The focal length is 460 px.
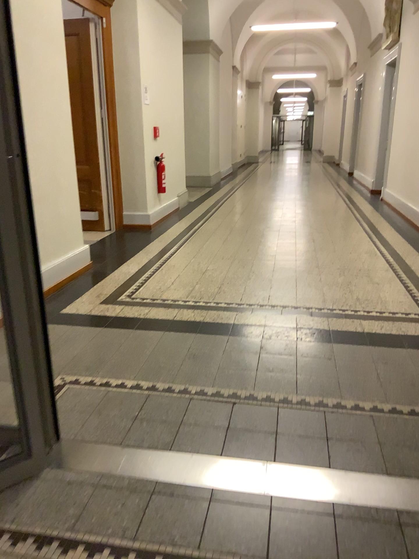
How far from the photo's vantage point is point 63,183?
3688mm

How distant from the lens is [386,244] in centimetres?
486

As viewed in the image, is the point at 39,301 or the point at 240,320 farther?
the point at 240,320

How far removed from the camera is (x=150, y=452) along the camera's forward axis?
5.81 ft

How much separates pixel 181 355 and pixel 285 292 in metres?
1.28

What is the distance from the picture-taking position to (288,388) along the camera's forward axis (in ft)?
7.22

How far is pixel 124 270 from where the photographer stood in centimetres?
406

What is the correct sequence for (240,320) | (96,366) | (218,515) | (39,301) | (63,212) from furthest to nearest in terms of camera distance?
1. (63,212)
2. (240,320)
3. (96,366)
4. (39,301)
5. (218,515)

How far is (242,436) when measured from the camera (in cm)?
186

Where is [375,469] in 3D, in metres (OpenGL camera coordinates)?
(0.61, -0.71, -1.68)

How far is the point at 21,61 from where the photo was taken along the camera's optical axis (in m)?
3.18

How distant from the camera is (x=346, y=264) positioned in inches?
166

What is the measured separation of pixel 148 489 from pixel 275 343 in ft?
4.28

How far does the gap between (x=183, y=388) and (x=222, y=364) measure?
31 centimetres

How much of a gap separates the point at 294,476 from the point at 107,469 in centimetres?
67

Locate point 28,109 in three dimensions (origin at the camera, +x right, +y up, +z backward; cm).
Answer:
(-129, 117, -331)

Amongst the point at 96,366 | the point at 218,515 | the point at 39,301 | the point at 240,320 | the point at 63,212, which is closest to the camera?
the point at 218,515

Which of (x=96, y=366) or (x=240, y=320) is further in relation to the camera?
(x=240, y=320)

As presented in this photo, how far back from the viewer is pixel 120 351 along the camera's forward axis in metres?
2.60

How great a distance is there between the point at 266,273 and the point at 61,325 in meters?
1.80

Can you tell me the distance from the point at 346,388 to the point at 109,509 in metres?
1.22

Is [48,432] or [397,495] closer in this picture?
[397,495]

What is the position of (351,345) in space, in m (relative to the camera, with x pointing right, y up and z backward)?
(0.82, -0.41, -2.66)
